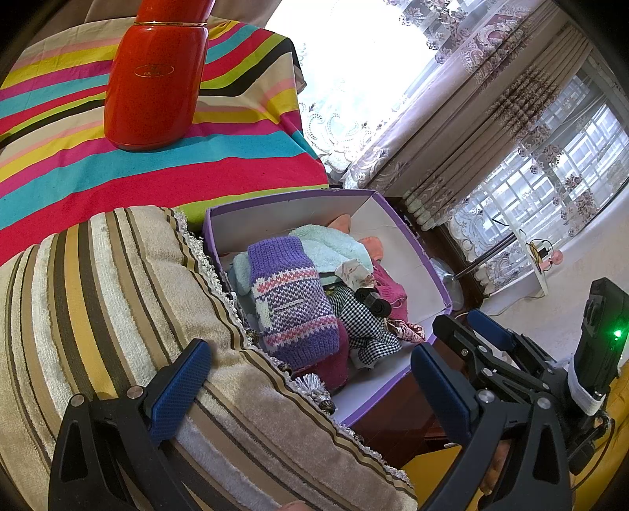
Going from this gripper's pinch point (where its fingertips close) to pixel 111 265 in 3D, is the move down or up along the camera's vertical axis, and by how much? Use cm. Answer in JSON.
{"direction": "up", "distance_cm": 3.7}

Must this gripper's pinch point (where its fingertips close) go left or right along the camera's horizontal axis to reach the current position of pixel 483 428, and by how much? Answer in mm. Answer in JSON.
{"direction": "right", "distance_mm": 50}

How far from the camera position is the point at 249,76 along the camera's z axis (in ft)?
1.232

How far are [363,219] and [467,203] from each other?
1.571 m

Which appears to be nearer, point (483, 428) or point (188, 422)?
point (483, 428)

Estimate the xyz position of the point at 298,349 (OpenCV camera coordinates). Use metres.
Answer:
(-0.010, 0.074, 0.218)

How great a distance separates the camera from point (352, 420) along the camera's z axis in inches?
7.17

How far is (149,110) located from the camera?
18.4 cm

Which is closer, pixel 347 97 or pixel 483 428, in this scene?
pixel 483 428

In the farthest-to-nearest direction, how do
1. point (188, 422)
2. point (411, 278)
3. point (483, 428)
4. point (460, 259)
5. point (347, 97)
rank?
point (460, 259), point (347, 97), point (411, 278), point (188, 422), point (483, 428)

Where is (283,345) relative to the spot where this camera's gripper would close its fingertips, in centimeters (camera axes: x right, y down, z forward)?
(-2.4, 3.3, 8.0)

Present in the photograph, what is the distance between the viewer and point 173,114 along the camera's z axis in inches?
8.39

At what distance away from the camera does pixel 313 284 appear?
240 millimetres

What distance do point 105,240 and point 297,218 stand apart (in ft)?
0.869

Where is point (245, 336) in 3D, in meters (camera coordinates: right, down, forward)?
(-0.040, 0.041, 0.142)

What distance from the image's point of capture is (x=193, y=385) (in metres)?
0.082

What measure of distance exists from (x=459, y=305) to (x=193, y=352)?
70.24 inches

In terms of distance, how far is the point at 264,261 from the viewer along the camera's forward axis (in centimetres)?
23.1

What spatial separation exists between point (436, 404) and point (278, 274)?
0.178m

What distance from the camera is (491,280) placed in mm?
1532

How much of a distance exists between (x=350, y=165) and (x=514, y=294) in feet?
4.699

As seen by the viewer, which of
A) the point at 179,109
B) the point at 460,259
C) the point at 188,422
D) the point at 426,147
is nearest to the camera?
the point at 188,422

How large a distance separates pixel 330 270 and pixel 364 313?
69 millimetres

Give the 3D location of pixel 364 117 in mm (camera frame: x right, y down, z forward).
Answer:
(285, -794, 1051)

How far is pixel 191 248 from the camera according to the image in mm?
162

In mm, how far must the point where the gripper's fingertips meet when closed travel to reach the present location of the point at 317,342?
103

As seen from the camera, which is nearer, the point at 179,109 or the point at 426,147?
the point at 179,109
